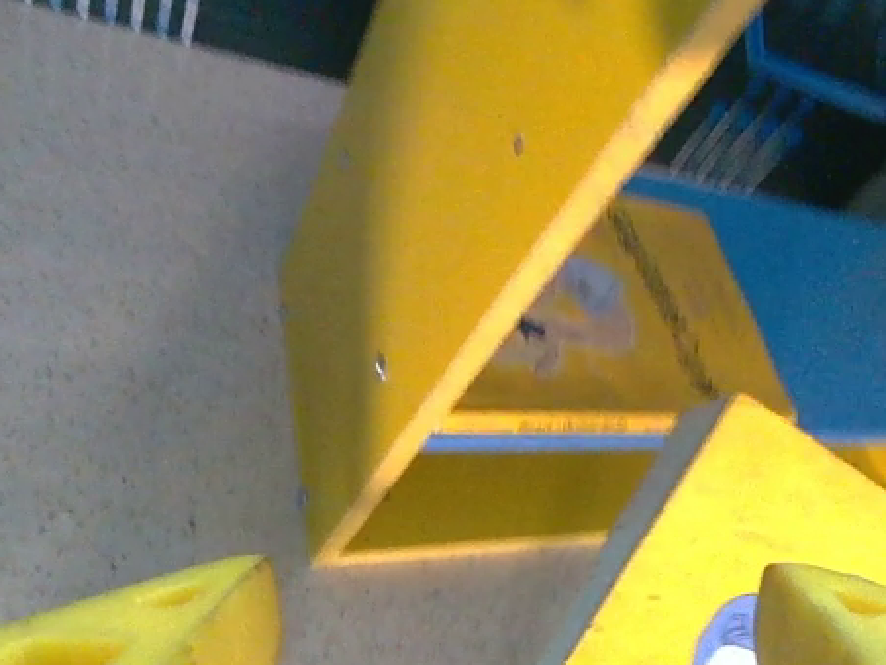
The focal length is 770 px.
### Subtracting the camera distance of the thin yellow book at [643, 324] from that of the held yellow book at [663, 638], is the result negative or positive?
Negative

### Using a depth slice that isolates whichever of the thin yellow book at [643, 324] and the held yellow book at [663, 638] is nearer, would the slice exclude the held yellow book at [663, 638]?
No

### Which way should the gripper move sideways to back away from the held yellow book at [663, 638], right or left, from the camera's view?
Left

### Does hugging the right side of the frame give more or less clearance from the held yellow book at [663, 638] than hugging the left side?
Less

